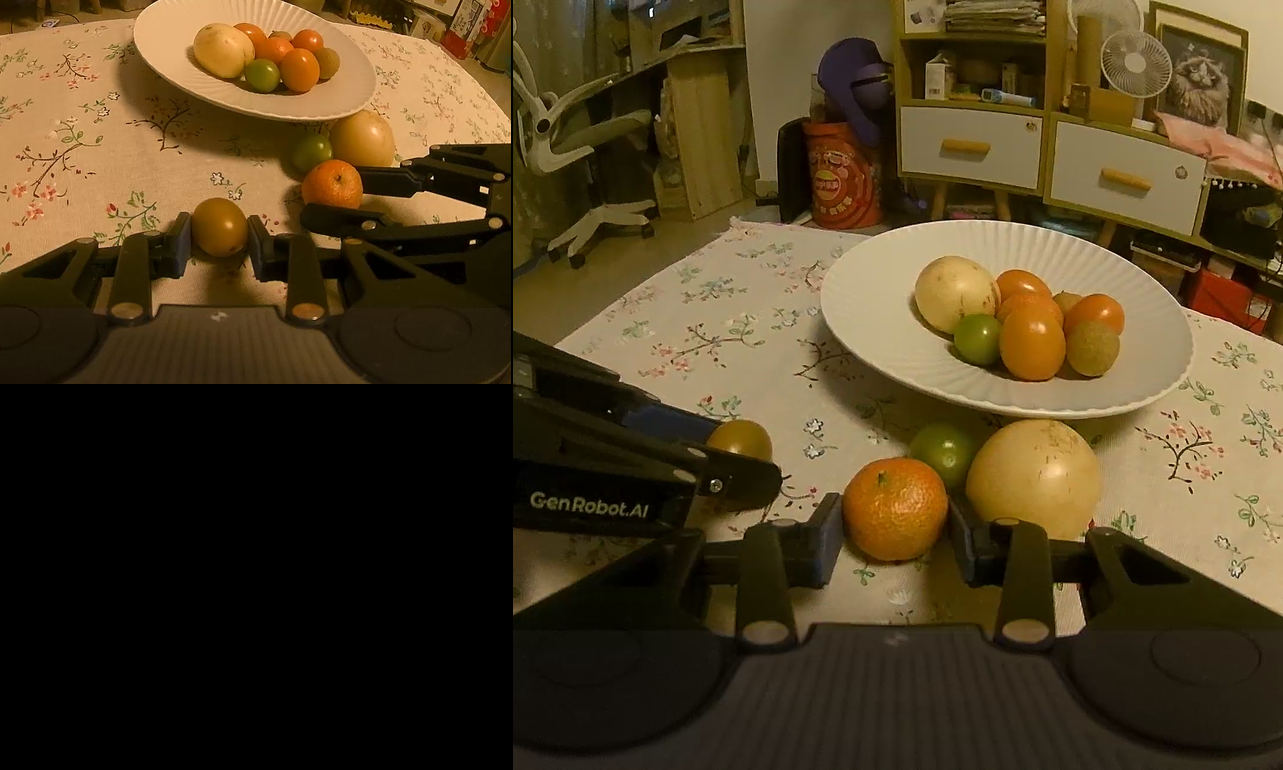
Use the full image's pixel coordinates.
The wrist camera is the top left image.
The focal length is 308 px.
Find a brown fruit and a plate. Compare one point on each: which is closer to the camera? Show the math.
Brown fruit: at (219, 226), depth: about 14.2 cm
Plate: at (162, 34), depth: about 24.2 cm
Depths: 14.2 < 24.2
Answer: brown fruit
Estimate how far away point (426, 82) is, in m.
0.34
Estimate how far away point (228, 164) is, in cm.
19.9
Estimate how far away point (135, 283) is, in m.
0.07
